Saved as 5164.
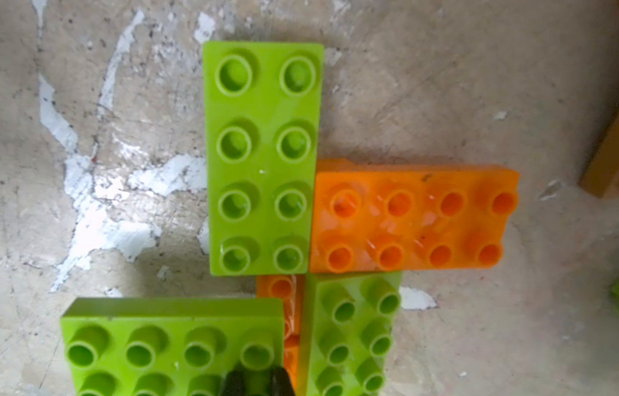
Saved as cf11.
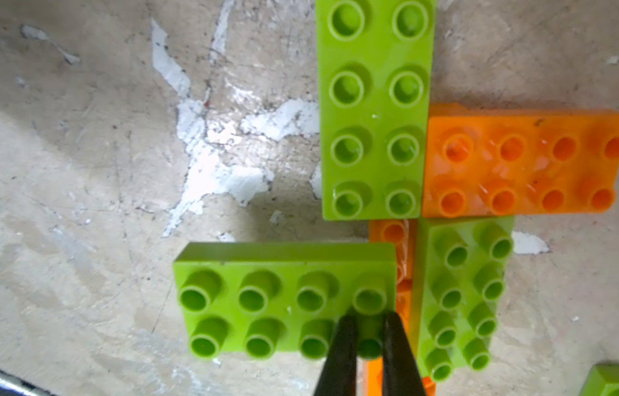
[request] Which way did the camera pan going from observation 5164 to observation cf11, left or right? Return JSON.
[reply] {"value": "left"}
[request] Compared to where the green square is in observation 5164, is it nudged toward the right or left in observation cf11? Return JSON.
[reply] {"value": "right"}
